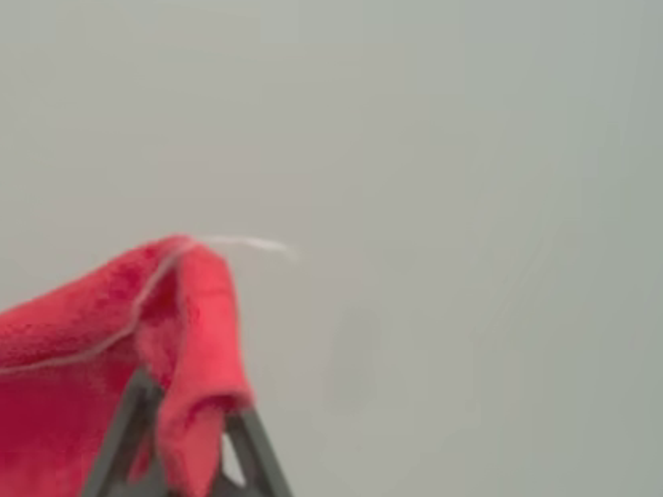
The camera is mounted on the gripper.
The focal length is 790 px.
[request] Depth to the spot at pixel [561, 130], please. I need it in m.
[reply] Maybe 0.359 m.
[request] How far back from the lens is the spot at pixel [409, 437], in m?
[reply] 0.387 m or so.
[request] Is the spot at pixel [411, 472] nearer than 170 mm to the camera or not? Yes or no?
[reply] no
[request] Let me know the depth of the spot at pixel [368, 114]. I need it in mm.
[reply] I'd say 359 mm.
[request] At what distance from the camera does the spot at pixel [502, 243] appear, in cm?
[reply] 35.9 cm or so.
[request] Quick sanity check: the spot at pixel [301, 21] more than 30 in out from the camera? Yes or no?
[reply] no
